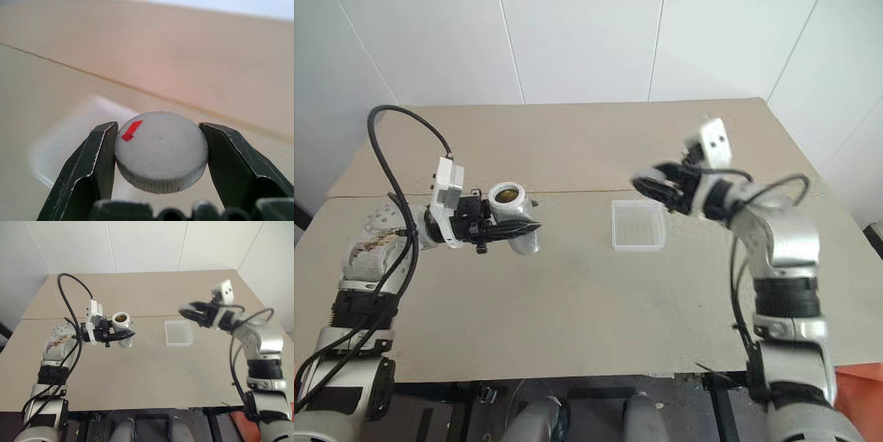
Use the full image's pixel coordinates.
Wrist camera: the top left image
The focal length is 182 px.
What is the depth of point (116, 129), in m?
0.099
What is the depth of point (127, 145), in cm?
8.8
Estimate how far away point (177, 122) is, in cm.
10.0
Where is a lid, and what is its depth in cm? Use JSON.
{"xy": [161, 151], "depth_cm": 8.4}
